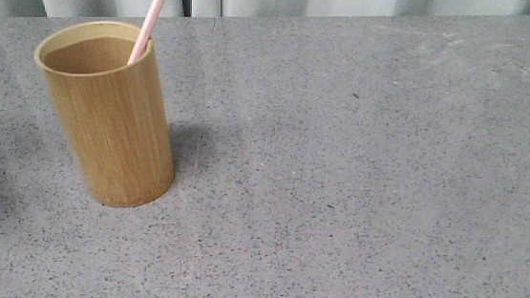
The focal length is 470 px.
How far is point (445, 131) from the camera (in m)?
0.474
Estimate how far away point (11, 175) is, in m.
0.435
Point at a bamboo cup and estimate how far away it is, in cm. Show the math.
Location: (114, 121)
Edges: (83, 24), (153, 198)
Size in pixels = √((153 - 83)² + (198 - 24)²) = 188 px
True size ≈ 14.5 cm
Distance from the camera = focal length × true size / size in pixels = 470 × 14.5 / 188 = 36.2 cm
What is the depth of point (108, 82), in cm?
31.7
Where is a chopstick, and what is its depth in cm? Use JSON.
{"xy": [148, 25], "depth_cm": 33.6}
